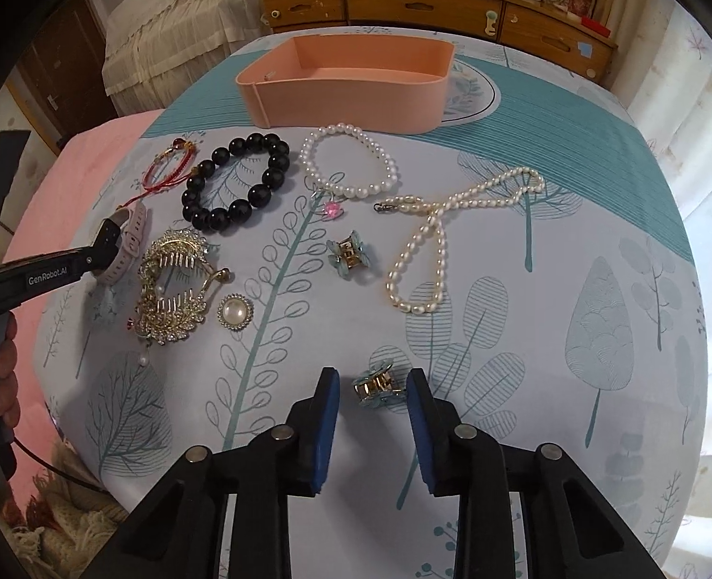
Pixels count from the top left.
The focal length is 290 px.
pearl brooch pixel = <235, 313>
sensor-to-surface at <392, 330> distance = 137mm
depth at the gold hair comb at <171, 286> = 164mm
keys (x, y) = not in this picture
peach box pixel = <345, 86>
